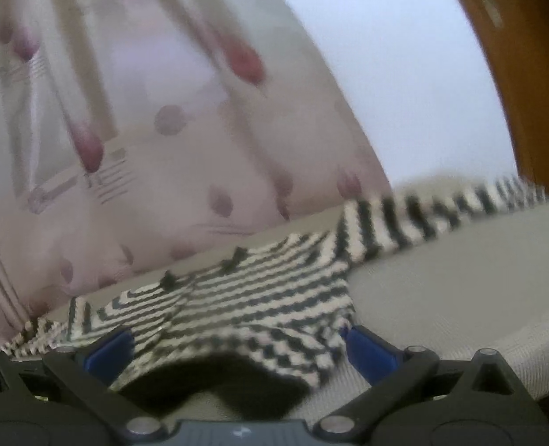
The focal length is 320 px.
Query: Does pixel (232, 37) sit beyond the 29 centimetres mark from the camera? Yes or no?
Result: yes
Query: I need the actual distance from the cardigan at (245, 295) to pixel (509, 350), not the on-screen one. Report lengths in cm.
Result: ~33.4 centimetres
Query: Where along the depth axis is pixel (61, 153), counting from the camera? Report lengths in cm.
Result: ~74.3 centimetres
